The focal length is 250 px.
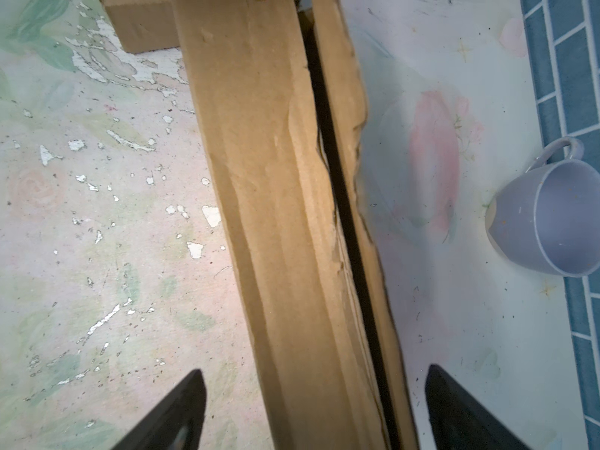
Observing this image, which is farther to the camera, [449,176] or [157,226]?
[449,176]

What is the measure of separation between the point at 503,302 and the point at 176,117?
1.458ft

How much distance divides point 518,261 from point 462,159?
0.13 m

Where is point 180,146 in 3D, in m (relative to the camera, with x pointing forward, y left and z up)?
(0.254, 0.115, 0.071)

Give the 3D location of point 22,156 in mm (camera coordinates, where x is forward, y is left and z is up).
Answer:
(228, 234, 54)

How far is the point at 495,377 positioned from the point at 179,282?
1.328 ft

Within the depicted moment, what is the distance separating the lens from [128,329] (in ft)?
0.77

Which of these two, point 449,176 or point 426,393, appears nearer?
point 426,393

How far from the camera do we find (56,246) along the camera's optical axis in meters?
0.23

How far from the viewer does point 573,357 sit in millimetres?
375

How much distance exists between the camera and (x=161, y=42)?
248mm

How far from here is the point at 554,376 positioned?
1.108 feet

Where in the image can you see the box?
[276, 195]

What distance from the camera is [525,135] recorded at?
352mm

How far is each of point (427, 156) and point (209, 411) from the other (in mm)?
359

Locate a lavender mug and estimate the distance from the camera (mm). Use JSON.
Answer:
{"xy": [556, 218], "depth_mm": 308}

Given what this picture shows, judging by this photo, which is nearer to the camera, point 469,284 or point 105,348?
point 105,348

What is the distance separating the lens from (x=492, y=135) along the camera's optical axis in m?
0.34

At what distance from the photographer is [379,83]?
0.31m
